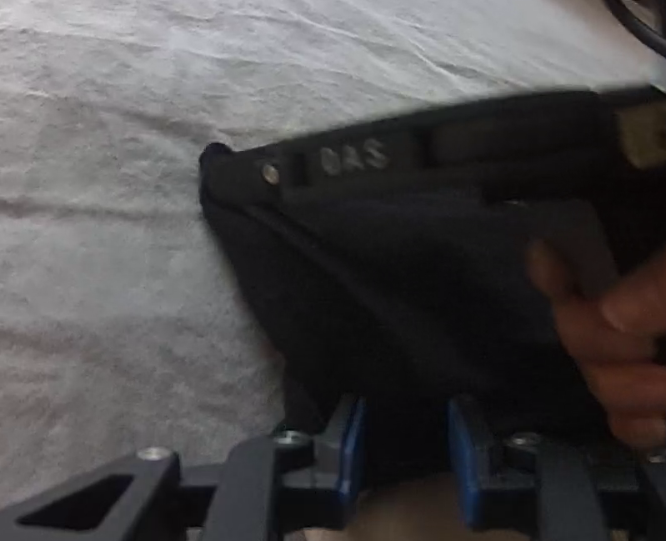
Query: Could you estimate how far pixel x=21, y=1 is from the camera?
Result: roughly 291 mm
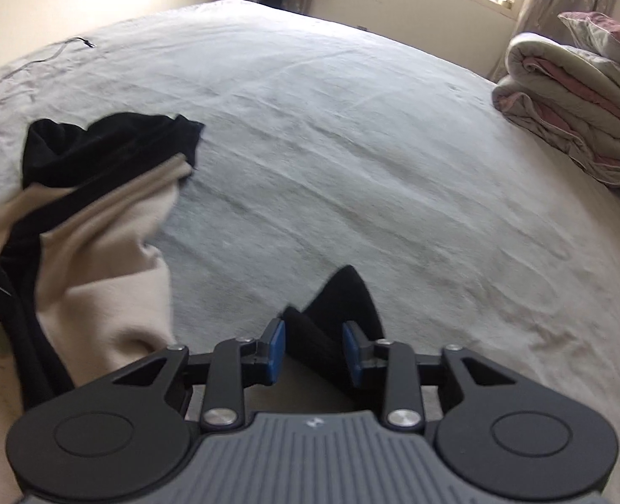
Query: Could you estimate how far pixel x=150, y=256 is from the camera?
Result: roughly 179 mm
